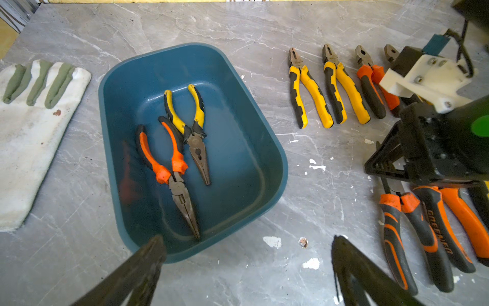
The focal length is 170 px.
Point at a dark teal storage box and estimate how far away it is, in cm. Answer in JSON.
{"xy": [248, 169], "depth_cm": 23.5}
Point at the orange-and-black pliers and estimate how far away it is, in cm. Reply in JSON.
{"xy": [168, 177], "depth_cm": 21.2}
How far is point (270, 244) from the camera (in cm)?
20.1
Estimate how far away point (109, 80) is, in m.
0.217
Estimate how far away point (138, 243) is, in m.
0.143
